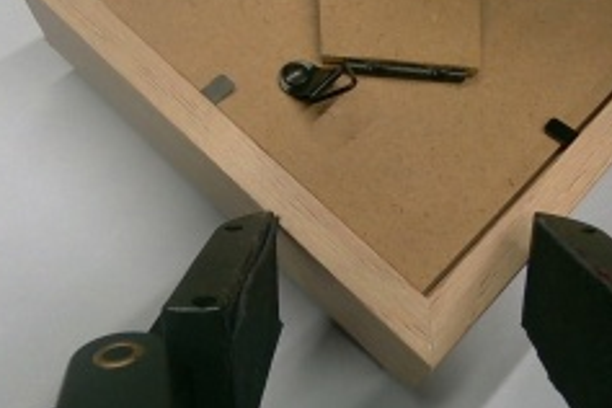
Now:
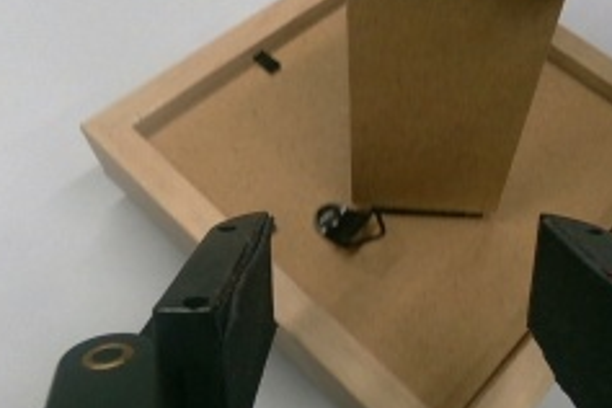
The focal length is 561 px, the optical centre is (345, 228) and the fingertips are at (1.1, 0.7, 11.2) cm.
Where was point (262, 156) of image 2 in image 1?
[221, 11]
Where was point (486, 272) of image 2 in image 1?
[467, 137]
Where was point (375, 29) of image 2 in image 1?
out of view
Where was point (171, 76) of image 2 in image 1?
out of view
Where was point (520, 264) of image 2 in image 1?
[504, 130]
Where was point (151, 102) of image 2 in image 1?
out of view
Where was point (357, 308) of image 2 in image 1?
[324, 169]
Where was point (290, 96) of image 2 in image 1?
out of view
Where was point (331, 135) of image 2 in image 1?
out of view
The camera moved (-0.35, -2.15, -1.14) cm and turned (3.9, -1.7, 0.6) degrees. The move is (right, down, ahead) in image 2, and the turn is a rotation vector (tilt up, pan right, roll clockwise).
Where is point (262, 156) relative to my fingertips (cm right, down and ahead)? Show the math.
Match in image 1: (221, 11)
Lens distortion: small
With the camera's turn undone = (221, 11) rotated by (-3.9, 1.7, -0.6) degrees = (239, 56)
Shift in y = 56 − 156 = -100 px
Pixels from centre = 56 − 228 = -172 px
Depth = (focal length × move down − pixels from centre × move ahead) ÷ shift = (561 × (-2.15) − (-172) × (-1.14)) ÷ (-100) = (-1206.15 − 196.08) ÷ (-100) = -1402.23 ÷ (-100) = 14.0 cm
Right of the camera = (x − centre x) × depth ÷ focal length = (262 − 345) × 14.0 ÷ 561 = -2.1 cm
Down from the camera = (y − centre y) × depth ÷ focal length = (156 − 228) × 14.0 ÷ 561 = -1.8 cm
Offset = (right, down, depth) − fingertips = (-2.1, -1.8, 14.0) − (1.1, 0.7, 11.2) = (-3.2, -2.5, 2.8) cm
Would closing now pinch that exact spot? no
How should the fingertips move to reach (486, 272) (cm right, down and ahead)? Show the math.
Match in image 1: (467, 137)
Lens distortion: small
With the camera's turn undone = (467, 137) rotated by (-3.9, 1.7, -0.6) degrees = (483, 174)
Shift in y = 174 − 272 = -98 px
Pixels from centre = 174 − 228 = -54 px
Depth = (focal length × move down − pixels from centre × move ahead) ÷ shift = (561 × (-2.15) − (-54) × (-1.14)) ÷ (-98) = (-1206.15 − 61.56) ÷ (-98) = -1267.71 ÷ (-98) = 12.9 cm
Right of the camera = (x − centre x) × depth ÷ focal length = (486 − 345) × 12.9 ÷ 561 = 3.2 cm
Down from the camera = (y − centre y) × depth ÷ focal length = (272 − 228) × 12.9 ÷ 561 = 1.0 cm
Offset = (right, down, depth) − fingertips = (3.2, 1.0, 12.9) − (1.1, 0.7, 11.2) = (2.1, 0.3, 1.7) cm
Would closing now pinch that exact spot? no
